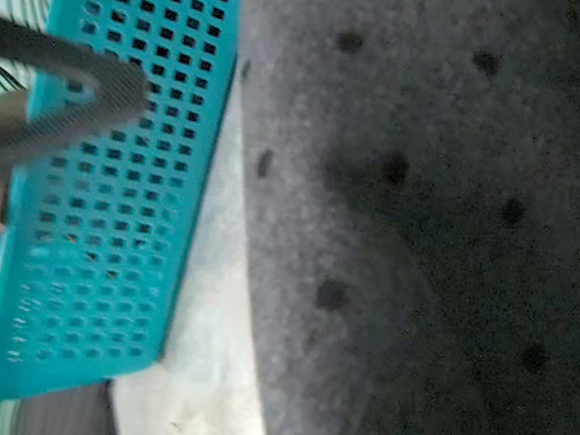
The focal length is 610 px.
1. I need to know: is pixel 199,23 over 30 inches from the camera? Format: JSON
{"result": false}
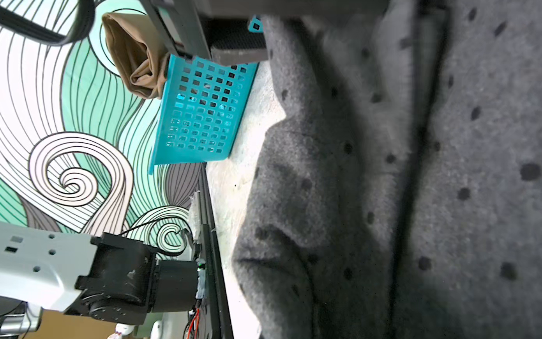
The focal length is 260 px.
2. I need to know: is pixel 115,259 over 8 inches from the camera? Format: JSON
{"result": true}
